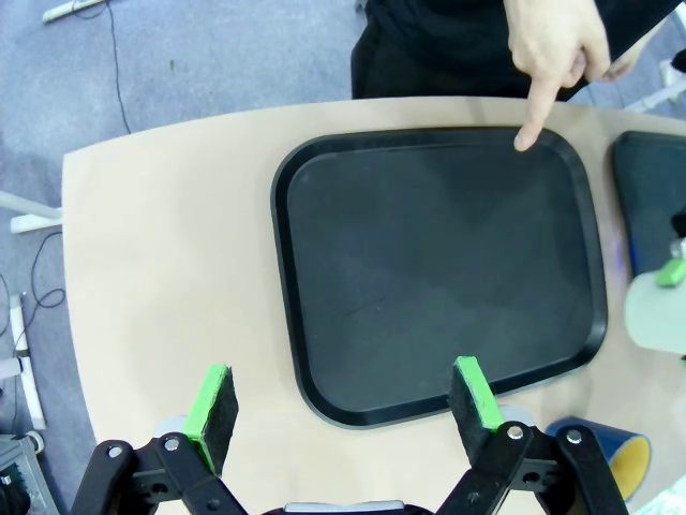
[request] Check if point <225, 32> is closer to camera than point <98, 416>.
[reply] nope
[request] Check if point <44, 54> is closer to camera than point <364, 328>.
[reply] nope
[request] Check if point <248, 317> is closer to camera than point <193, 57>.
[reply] yep
